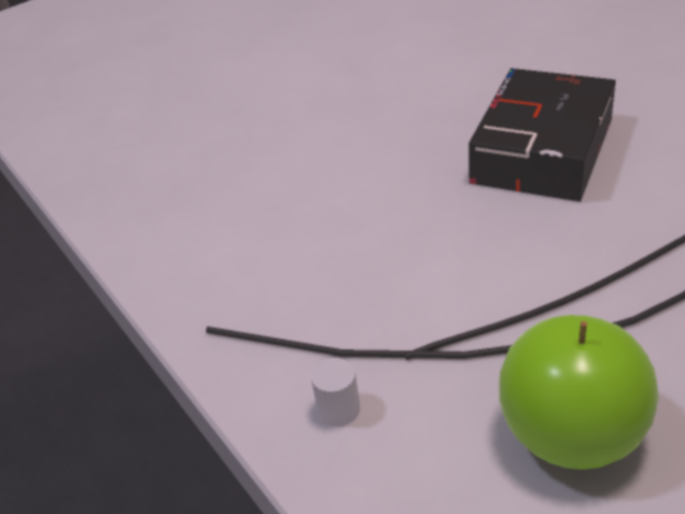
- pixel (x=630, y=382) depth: 32.0 centimeters
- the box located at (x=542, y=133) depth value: 48.1 centimeters
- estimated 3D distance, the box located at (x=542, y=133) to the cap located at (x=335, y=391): 20.5 centimeters
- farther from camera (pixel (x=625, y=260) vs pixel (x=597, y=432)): pixel (x=625, y=260)
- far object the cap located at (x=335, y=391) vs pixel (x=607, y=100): pixel (x=607, y=100)
